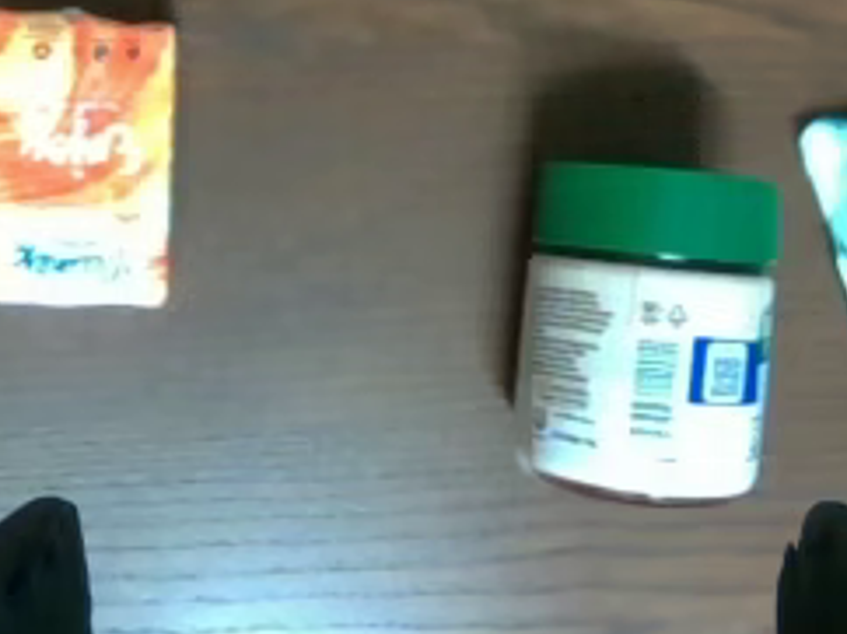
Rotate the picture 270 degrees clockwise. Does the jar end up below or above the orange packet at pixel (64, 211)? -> Above
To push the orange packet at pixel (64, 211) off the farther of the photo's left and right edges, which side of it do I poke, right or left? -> Left
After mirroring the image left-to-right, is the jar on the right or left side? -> Left
